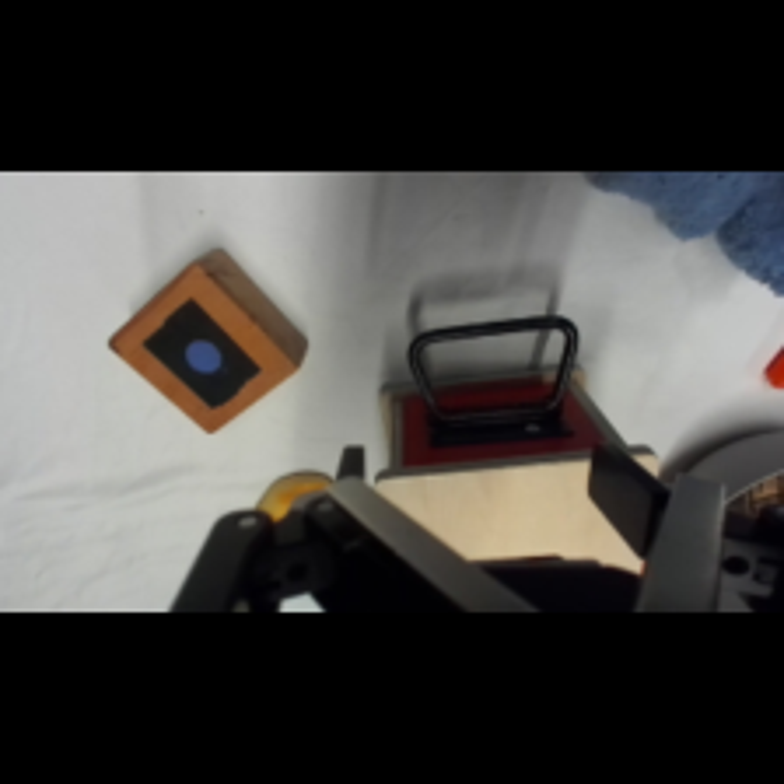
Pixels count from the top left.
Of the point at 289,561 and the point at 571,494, the point at 289,561 is higher.
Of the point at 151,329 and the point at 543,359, the point at 151,329 is higher.
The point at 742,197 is five centimetres above the tabletop.
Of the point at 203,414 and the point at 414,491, the point at 414,491 is higher.
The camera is thirty centimetres above the tabletop.
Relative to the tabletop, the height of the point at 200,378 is four centimetres.
